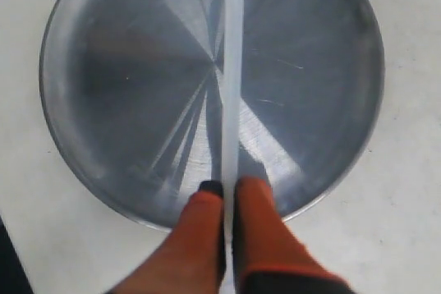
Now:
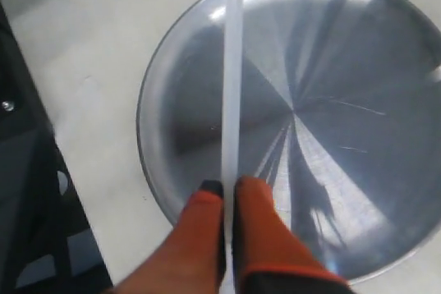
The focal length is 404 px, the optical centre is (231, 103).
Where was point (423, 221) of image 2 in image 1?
[331, 171]
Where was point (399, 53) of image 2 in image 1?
[320, 8]
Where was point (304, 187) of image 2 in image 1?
[221, 139]
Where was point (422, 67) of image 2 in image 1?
[341, 23]
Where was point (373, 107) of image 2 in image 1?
[292, 60]
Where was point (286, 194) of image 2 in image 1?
[203, 146]
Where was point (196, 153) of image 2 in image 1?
[109, 103]
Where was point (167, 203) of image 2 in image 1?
[75, 155]
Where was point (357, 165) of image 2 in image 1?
[274, 118]
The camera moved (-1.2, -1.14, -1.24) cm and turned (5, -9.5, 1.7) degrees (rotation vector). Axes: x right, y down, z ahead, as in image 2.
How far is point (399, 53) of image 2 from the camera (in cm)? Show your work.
Same point in image 1: (320, 8)
Lens distortion: small
With the camera's turn undone = (320, 8) rotated by (-5, 9.5, -1.7) degrees = (389, 37)
Shift in y = 37 - 53 = -16 px
Pixels from centre = 37 - 103 = -66 px
Depth = (focal length * move down - pixels from centre * move ahead) / shift = (404 * (-1.14) - (-66) * (-1.24)) / (-16) = (-460.56 - 81.84) / (-16) = -542.4 / (-16) = 33.9 cm
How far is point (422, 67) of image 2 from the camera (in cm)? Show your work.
Same point in image 1: (341, 23)
Lens distortion: small
With the camera's turn undone = (341, 23) rotated by (-5, 9.5, -1.7) degrees = (413, 51)
Shift in y = 51 - 67 = -16 px
Pixels from centre = 51 - 103 = -52 px
Depth = (focal length * move down - pixels from centre * move ahead) / shift = (404 * (-1.14) - (-52) * (-1.24)) / (-16) = (-460.56 - 64.48) / (-16) = -525.04 / (-16) = 32.8 cm
